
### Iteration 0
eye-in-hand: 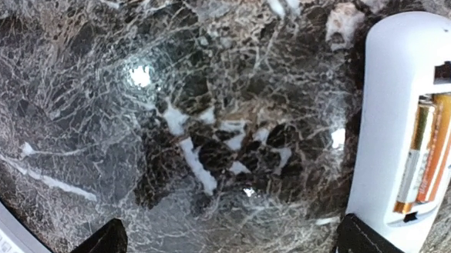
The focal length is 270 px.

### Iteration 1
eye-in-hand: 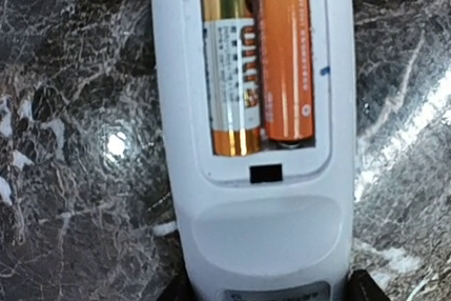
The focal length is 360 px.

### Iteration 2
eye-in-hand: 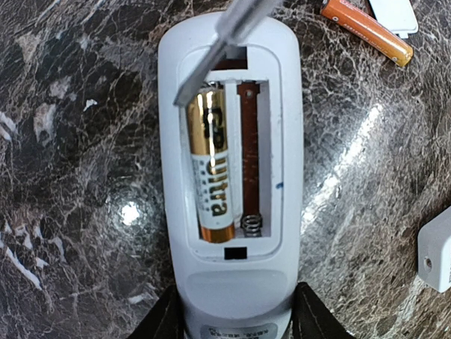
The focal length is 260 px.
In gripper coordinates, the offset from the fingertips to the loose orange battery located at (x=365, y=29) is 0.049 m to the right, 0.100 m up and 0.033 m forward.
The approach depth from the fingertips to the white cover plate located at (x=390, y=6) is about 0.044 m.
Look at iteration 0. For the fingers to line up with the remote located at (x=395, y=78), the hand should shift 0.048 m to the right.
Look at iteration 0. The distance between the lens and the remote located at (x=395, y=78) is 0.068 m.
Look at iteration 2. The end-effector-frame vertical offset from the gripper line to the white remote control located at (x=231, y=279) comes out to 0.023 m up.
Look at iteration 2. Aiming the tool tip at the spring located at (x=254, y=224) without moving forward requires 0.004 m to the right and 0.038 m up.
